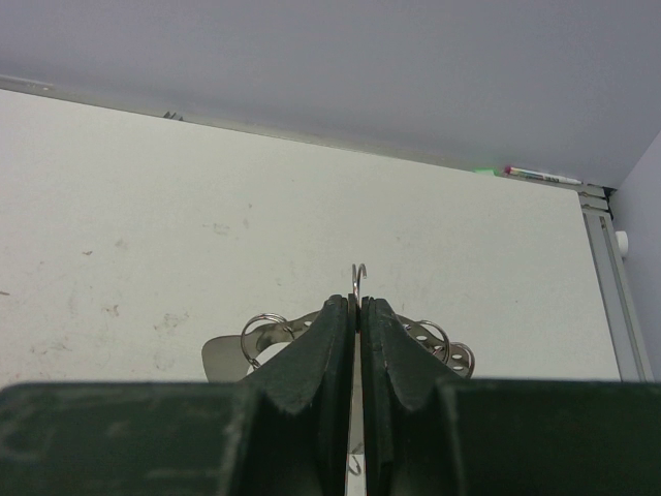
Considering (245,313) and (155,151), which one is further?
(155,151)

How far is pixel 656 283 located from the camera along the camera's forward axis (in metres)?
0.56

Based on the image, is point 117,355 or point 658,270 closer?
point 117,355

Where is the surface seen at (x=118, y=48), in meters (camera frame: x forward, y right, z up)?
(0.716, -0.328, 0.310)

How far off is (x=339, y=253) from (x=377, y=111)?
259mm

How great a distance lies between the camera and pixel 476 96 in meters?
0.65

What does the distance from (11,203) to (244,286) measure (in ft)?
1.11

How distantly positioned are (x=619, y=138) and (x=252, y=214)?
1.833 ft

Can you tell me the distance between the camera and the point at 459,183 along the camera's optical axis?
687mm

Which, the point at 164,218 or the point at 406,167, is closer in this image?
the point at 164,218

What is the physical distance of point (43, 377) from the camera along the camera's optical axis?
469 mm

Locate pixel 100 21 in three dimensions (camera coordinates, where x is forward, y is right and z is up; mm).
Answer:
(686, -340, 336)

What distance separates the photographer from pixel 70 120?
2.404 ft

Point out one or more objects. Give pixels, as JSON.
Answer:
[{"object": "thin wire hook", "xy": [359, 276]}]

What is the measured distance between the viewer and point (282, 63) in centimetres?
67.5

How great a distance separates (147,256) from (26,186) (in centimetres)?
21.9

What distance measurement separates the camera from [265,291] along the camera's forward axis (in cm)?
54.6

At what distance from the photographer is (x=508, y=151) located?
0.71m
